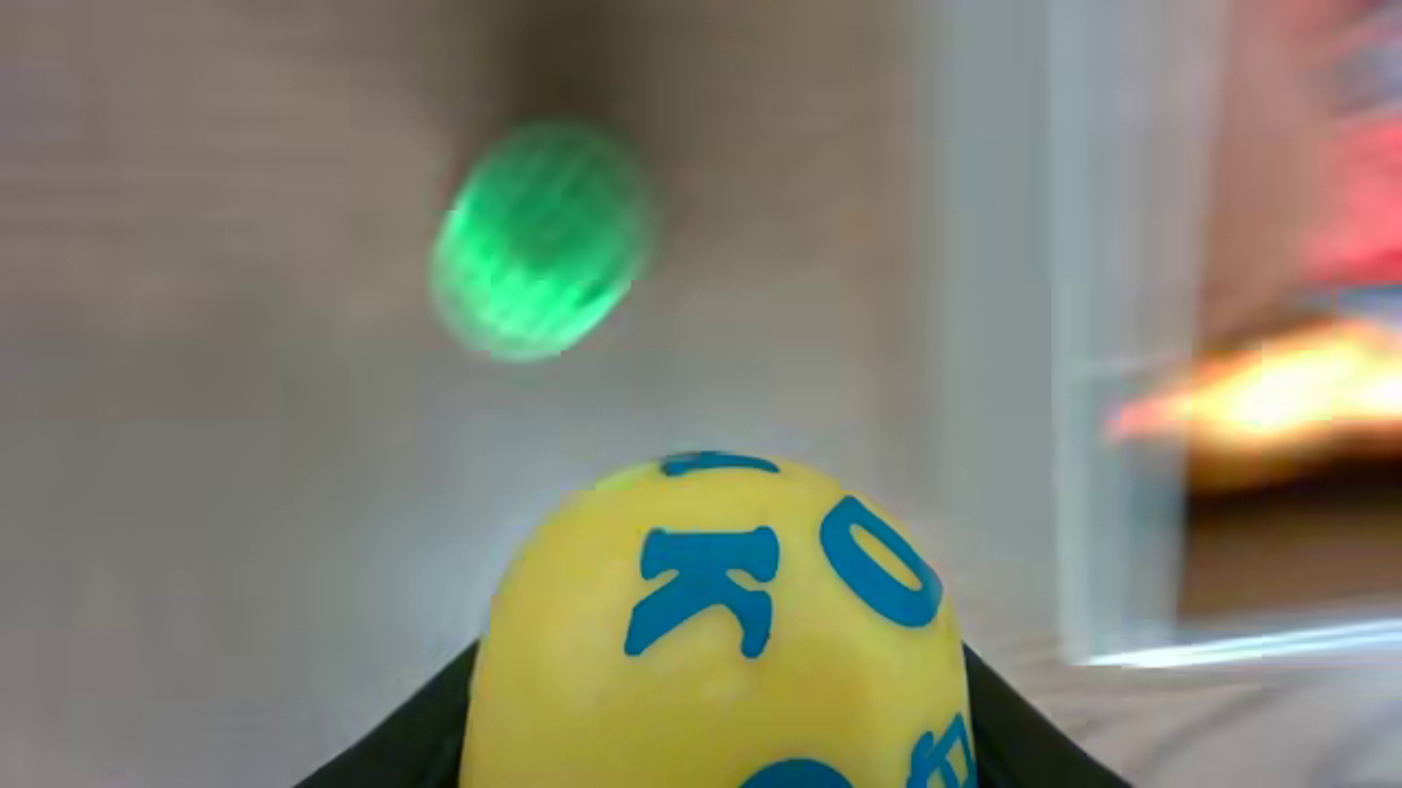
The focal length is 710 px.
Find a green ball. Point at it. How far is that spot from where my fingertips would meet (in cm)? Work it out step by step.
Where the fingertips would meet: at (699, 646), depth ≈ 9.5 cm
Green ball: at (544, 237), depth ≈ 19.3 cm
Ahead = object depth - fingertip depth = 19.3 - 9.5 = 9.8 cm
Right of the fingertips ≈ -4.3 cm
Down from the fingertips ≈ -7.6 cm
Total distance = sqrt(ahead^2 + right^2 + down^2) = sqrt(9.8^2 + (-4.3)^2 + (-7.6)^2) = 13.1 cm
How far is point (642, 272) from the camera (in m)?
0.23
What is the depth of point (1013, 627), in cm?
26.0
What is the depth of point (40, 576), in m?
0.21
